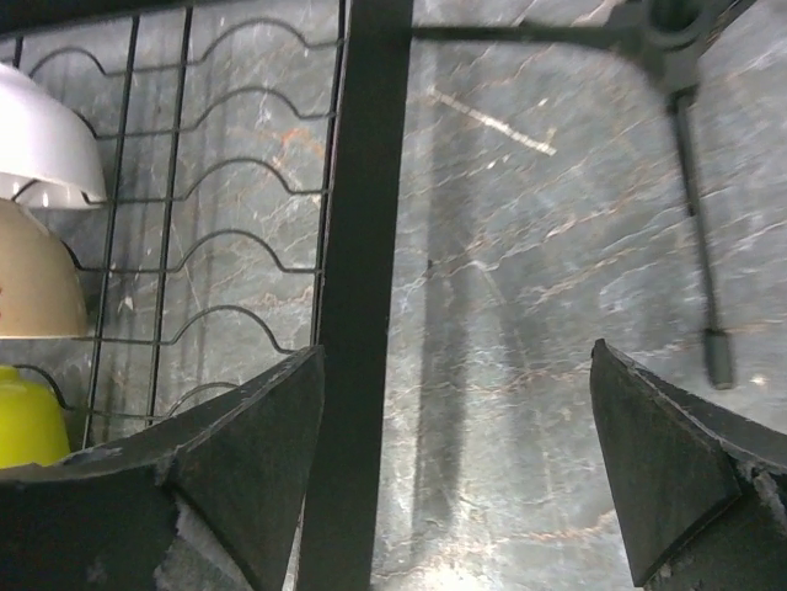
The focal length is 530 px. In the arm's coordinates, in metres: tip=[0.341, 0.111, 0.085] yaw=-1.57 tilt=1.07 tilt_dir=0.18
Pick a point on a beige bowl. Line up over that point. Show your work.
Beige bowl: pixel (14, 298)
Spot straight below the gripper: (516, 363)
Gap right in the picture ≈ -0.198 m
Gap up in the picture ≈ 0.027 m
Picture right, in the arm's axes = (cos(yaw), sin(yaw)) = (cos(-1.57), sin(-1.57)) = (0.001, -1.000)
Picture up, in the arm's axes = (-sin(yaw), cos(yaw)) = (1.000, 0.001)
Move = gap right × picture right + gap up × picture up = -0.198 × (0.001, -1.000) + 0.027 × (1.000, 0.001) = (0.027, 0.198) m
Target = tip + move = (0.341, 0.111) + (0.027, 0.198) = (0.368, 0.309) m
Length of the move = √(0.027² + 0.198²) = 0.200 m
Lined up already (within 0.02 m)? 0.200 ≥ 0.02, so no
